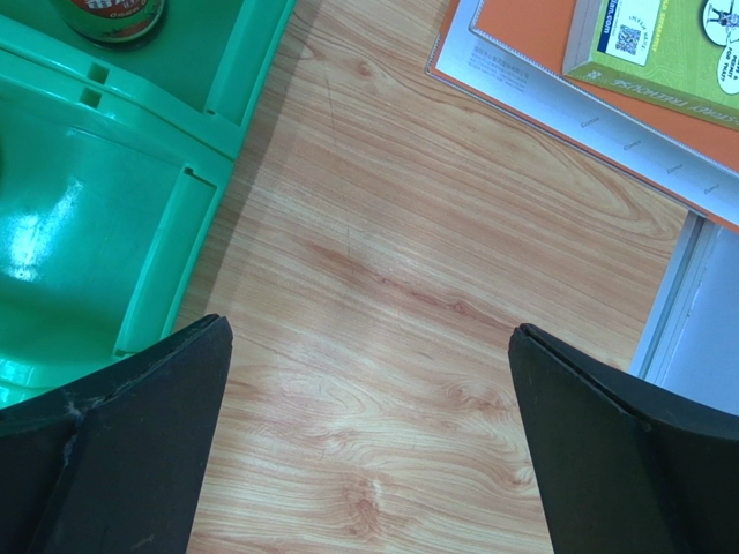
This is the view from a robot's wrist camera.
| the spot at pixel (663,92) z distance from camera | 25.8 centimeters. |
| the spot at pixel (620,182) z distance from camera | 34.9 centimeters. |
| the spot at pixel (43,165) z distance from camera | 25.9 centimeters. |
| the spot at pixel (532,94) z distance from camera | 32.2 centimeters. |
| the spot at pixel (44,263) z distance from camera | 26.3 centimeters. |
